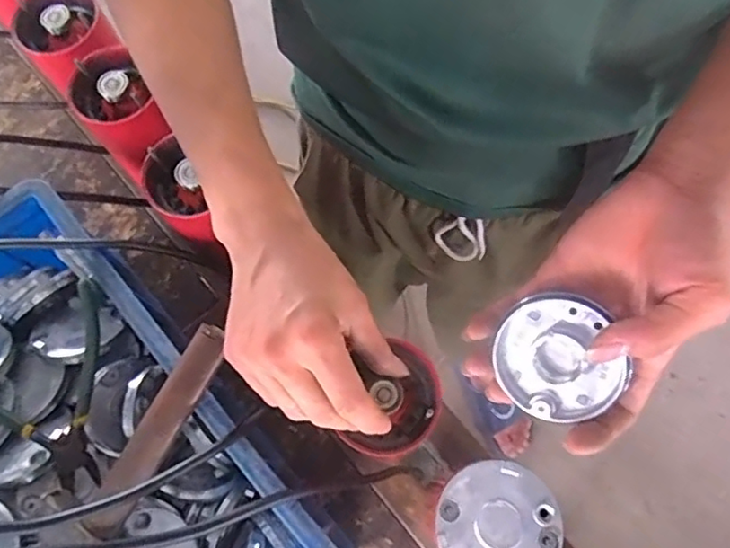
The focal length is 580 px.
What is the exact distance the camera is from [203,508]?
0.442 m

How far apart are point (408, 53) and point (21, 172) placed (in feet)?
1.728

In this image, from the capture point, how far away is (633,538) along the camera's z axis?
4.091ft

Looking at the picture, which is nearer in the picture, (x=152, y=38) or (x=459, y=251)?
(x=152, y=38)

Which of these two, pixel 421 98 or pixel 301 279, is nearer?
pixel 301 279

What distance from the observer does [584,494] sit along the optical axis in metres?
1.277

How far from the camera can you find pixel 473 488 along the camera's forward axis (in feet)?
1.168

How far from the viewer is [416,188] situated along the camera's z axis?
0.484 meters

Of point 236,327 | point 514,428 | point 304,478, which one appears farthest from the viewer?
point 514,428

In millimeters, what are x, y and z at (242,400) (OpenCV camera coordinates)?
(-115, 119, 543)

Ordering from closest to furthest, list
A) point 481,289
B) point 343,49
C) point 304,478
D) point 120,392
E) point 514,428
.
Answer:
point 343,49
point 120,392
point 304,478
point 481,289
point 514,428

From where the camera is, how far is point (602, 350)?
28.5cm

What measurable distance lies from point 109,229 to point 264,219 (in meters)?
0.353

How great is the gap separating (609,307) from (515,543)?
15.1 cm

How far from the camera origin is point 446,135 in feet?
1.299

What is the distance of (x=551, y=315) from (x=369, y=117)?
8.20 inches

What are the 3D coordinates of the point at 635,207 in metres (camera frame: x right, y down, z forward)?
(0.145, -0.036, 0.308)

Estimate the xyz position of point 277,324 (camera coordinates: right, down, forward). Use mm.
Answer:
(-48, 28, 320)

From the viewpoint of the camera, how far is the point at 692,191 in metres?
0.297

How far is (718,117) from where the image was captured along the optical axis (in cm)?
31.4

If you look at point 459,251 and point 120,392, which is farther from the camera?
point 459,251

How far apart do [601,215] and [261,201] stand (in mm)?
195

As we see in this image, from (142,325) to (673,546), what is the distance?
1.302 m
